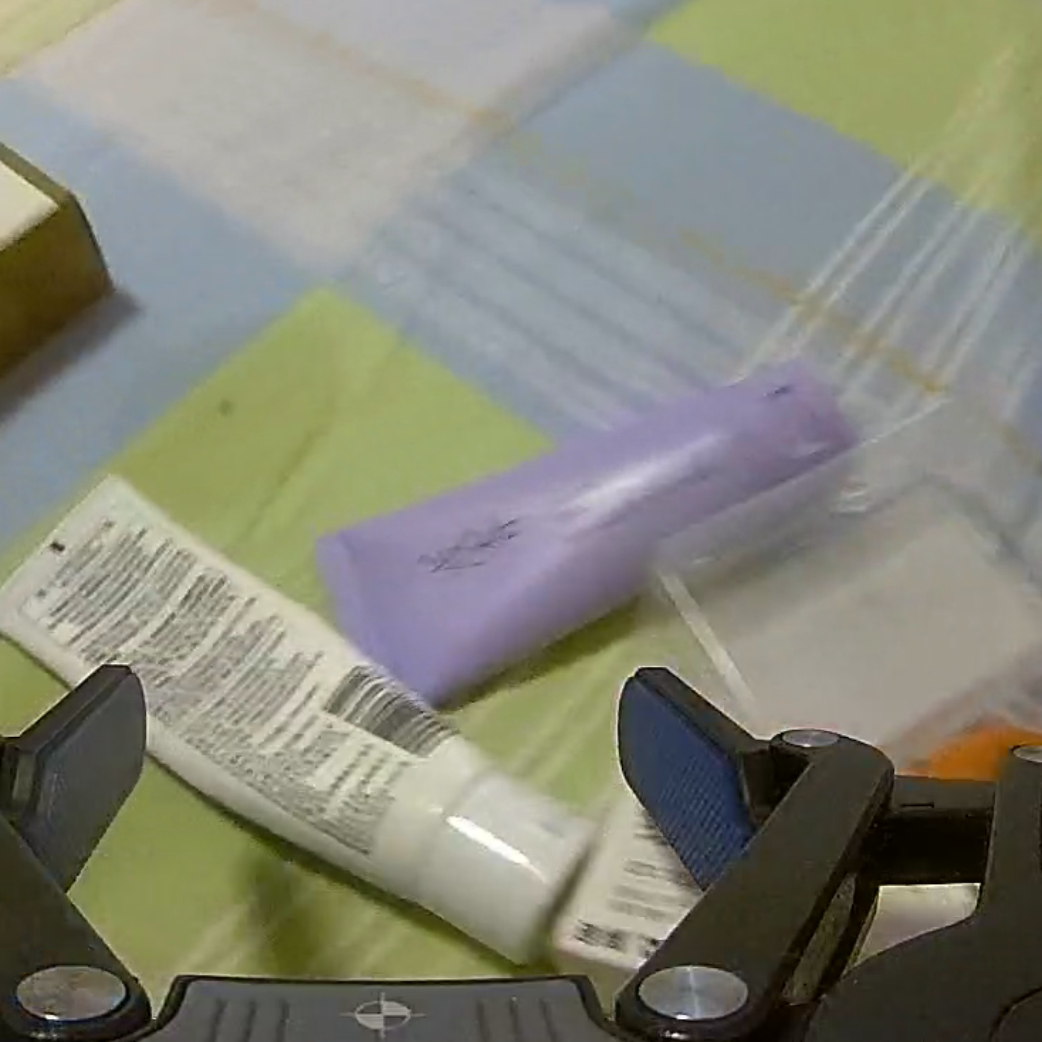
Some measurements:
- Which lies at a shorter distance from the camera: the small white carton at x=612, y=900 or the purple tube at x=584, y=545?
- the small white carton
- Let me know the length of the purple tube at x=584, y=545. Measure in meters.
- 0.104 m
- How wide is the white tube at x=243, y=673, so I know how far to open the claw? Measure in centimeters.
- 3.7 cm
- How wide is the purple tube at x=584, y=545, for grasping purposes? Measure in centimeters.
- 3.3 cm
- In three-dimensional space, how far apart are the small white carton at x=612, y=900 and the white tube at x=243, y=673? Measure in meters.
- 0.078 m
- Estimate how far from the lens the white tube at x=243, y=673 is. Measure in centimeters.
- 18.8 cm
